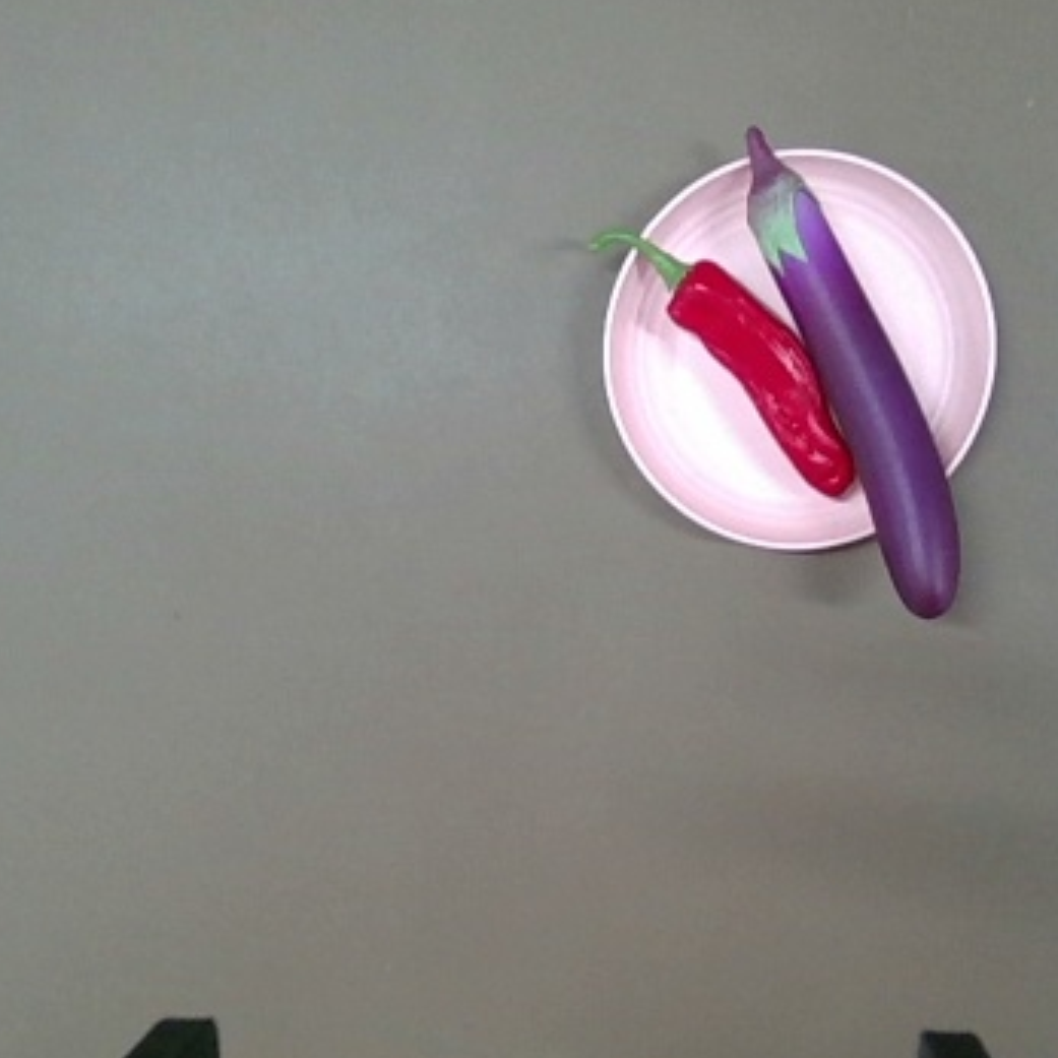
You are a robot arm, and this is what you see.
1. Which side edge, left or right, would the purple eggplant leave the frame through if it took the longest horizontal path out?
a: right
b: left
b: left
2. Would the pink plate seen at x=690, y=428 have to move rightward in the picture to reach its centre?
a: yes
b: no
b: no
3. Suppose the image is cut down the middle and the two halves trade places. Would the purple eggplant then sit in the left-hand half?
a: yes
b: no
a: yes
